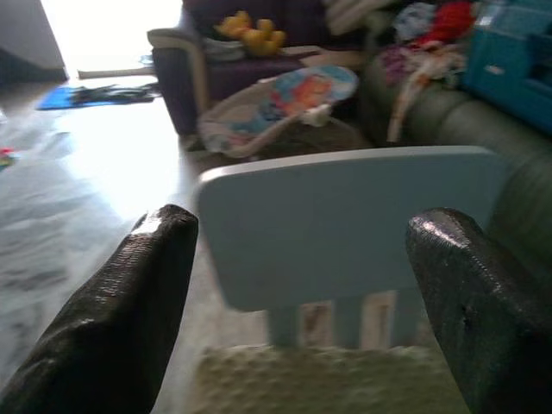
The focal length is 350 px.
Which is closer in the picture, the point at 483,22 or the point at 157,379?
the point at 157,379

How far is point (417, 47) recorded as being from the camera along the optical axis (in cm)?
117.4

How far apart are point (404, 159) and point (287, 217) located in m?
0.134

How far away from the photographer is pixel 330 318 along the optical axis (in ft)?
1.489

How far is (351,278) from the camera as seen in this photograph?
1.367 feet

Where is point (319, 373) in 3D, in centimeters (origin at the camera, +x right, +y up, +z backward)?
(4.7, -19.0, -40.1)

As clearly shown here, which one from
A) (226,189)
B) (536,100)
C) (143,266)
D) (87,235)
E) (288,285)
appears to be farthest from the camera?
(87,235)

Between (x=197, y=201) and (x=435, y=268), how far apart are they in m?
0.282

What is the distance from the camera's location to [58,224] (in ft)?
3.748

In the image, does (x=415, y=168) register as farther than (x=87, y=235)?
No

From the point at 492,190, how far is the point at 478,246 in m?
0.383

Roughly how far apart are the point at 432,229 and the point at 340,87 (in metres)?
1.316

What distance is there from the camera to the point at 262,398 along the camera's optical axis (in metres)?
0.377

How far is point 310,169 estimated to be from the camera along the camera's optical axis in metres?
0.346

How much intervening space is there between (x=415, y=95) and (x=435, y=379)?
0.938 m

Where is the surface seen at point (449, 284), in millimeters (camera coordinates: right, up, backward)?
(38, -17, -77)

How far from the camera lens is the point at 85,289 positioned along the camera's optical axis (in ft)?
0.209

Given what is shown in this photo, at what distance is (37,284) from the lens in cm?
96.0

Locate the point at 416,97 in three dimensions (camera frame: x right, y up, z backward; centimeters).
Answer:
(43.7, 35.4, -110.8)

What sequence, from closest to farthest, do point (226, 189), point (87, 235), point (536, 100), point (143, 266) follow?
point (143, 266) → point (226, 189) → point (536, 100) → point (87, 235)

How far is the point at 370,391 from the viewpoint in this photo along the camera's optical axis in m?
0.387

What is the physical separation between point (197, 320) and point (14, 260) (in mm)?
603
